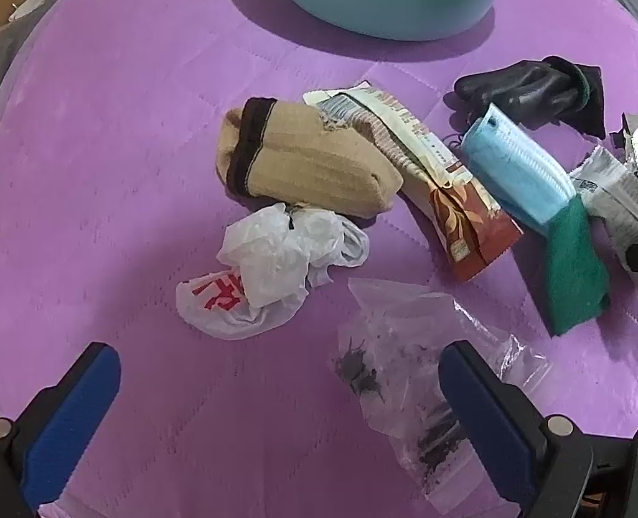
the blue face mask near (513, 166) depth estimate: 20.1 centimeters
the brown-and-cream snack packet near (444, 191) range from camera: 20.1 centimeters
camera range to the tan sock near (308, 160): 18.4 centimeters
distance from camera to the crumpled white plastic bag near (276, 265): 17.3 centimeters
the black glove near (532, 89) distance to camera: 21.9 centimeters
